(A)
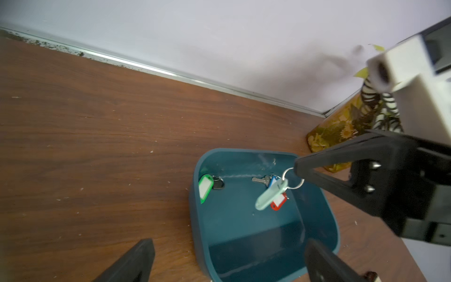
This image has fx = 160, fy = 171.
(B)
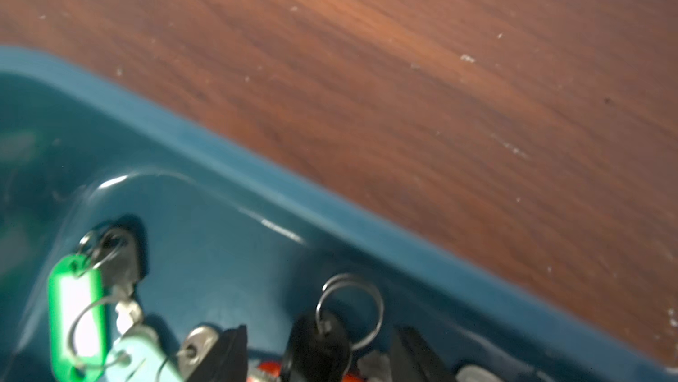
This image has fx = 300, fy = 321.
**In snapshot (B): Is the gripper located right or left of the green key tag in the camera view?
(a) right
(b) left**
(a) right

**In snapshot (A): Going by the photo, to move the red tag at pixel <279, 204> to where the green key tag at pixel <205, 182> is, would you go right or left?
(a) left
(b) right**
(a) left

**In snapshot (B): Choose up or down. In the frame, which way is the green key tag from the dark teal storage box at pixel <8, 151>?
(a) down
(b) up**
(a) down

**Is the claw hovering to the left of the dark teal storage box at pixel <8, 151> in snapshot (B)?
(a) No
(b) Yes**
(a) No

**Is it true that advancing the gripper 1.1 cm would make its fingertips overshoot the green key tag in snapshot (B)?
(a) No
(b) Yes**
(a) No

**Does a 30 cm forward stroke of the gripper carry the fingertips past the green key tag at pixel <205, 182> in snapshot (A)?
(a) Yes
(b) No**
(a) Yes

